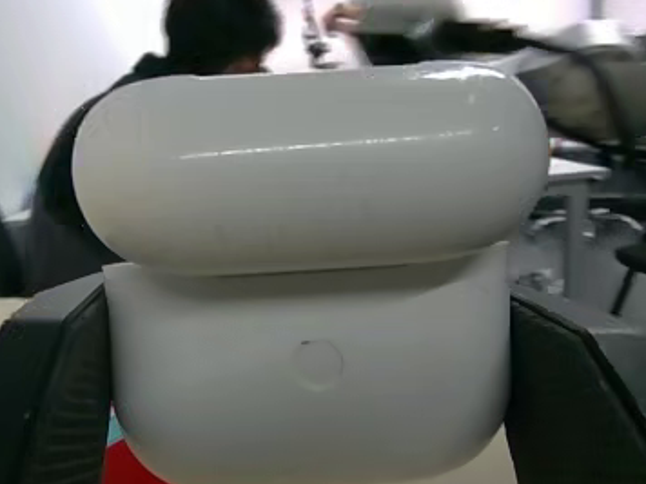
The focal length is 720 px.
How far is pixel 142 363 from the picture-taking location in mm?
88

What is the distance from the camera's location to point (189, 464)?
0.089 m

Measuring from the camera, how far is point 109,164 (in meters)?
0.079

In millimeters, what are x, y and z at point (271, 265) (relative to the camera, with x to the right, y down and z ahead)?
(-6, 3, 85)

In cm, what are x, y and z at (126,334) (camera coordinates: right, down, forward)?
(-2.5, 1.2, 8.9)

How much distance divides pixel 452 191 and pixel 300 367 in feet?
0.091

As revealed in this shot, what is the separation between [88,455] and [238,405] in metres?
0.019

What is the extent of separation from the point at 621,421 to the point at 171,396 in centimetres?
5.0

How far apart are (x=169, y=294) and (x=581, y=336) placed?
0.048 meters

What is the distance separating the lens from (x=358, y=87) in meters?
0.083

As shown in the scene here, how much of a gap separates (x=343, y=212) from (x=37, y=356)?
0.119ft

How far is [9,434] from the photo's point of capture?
0.062 metres

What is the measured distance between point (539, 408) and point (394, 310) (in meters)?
0.021

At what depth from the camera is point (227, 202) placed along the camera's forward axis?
79 mm

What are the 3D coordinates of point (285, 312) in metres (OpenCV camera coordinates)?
(-0.005, 0.009, 0.087)

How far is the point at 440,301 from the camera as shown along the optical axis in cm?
8.8

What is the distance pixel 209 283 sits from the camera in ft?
0.288

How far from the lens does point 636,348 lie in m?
0.077
